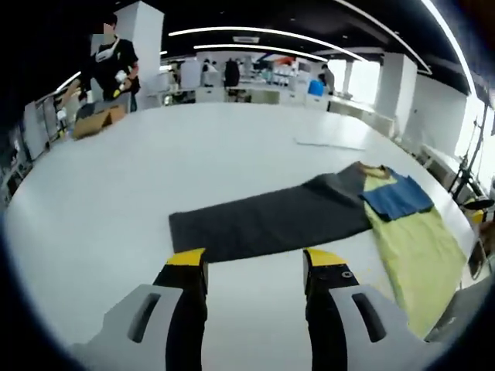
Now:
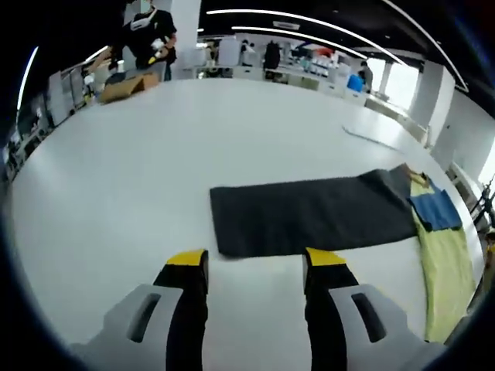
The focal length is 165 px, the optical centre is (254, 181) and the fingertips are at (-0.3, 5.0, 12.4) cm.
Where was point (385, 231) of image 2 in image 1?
[331, 230]
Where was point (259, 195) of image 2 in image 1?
[210, 215]
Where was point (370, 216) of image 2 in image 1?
[313, 220]
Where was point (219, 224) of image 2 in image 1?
[177, 245]
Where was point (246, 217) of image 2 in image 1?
[198, 236]
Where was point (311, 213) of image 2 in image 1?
[254, 225]
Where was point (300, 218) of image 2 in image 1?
[247, 230]
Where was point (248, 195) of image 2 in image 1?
[200, 217]
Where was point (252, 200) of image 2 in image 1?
[203, 221]
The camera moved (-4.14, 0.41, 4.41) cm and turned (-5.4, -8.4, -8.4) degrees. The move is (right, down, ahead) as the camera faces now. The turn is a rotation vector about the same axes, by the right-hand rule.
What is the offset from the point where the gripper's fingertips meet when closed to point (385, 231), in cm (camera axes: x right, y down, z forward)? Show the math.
Same point in image 1: (331, 230)
Lens distortion: too large to triangulate
Estimated depth ≈ 16.5 cm
Right of the camera ≈ 18.1 cm
Down from the camera ≈ 6.9 cm
From the fingertips = (right, down, depth) - fingertips = (18.1, 6.9, 16.5) - (-0.3, 5.0, 12.4) = (18.4, 1.9, 4.1) cm
Would the fingertips close on that exact spot? no
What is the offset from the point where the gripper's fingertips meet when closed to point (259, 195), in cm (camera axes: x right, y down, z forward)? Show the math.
Same point in image 1: (210, 215)
Lens distortion: too large to triangulate
Estimated depth ≈ 19.8 cm
Right of the camera = (x - centre x) * depth / focal length = (259 - 254) * 19.8 / 165 = 0.6 cm
Down from the camera = (y - centre y) * depth / focal length = (195 - 181) * 19.8 / 165 = 1.7 cm
From the fingertips = (right, down, depth) - fingertips = (0.6, 1.7, 19.8) - (-0.3, 5.0, 12.4) = (0.9, -3.3, 7.4) cm
Would the fingertips close on that exact spot? no
